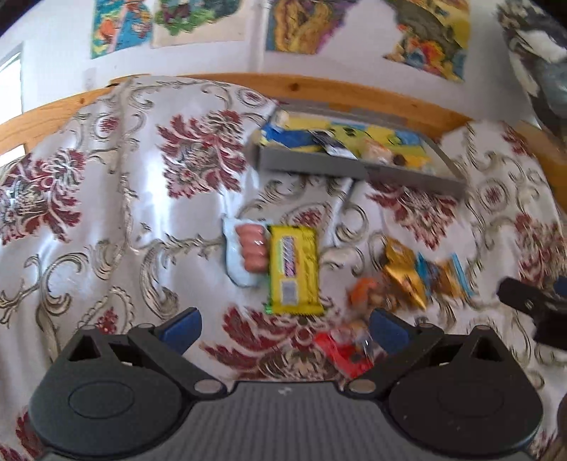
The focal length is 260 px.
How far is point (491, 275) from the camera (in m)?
0.290
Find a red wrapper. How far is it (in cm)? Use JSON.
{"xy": [345, 353], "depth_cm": 20.8}
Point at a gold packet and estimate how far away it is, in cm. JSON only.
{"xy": [403, 271], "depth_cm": 26.5}
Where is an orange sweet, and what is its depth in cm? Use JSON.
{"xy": [364, 289], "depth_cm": 26.7}
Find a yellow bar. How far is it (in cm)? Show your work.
Location: (293, 271)
Opposite edges: (269, 270), (318, 269)
Span in the image = √((318 - 269)² + (270 - 269)²) = 49 px
Actual span ≈ 5.4 cm
Depth = focal length × actual span / span in the image = 260 × 5.4 / 49 = 28.7 cm
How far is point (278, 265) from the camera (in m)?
0.283
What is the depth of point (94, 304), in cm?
20.6
